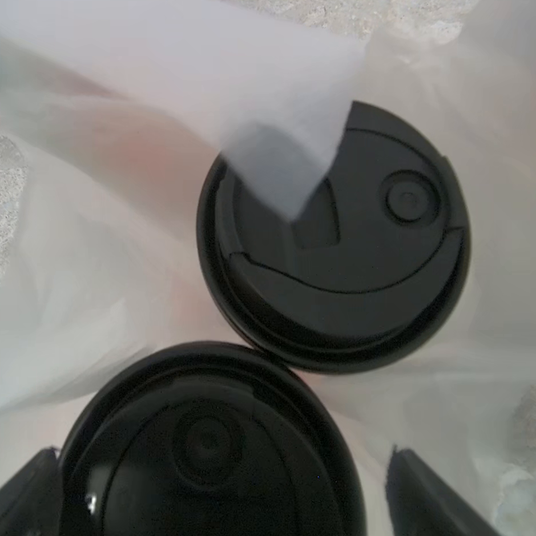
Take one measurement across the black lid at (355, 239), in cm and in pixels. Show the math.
Actual span ~ 8.7 cm
Edges: (214, 297), (461, 196)
Span in pixels = sqrt((461 - 214)**2 + (297 - 196)**2) = 267 px
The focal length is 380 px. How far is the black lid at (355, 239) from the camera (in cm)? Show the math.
Depth = focal length * actual span / span in pixels = 380 * 8.7 / 267 = 12.4 cm
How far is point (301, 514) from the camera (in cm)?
10.3
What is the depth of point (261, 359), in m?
0.122
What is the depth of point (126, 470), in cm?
10.4
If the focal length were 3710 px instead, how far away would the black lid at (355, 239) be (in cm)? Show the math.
Depth = focal length * actual span / span in pixels = 3710 * 8.7 / 267 = 120.9 cm
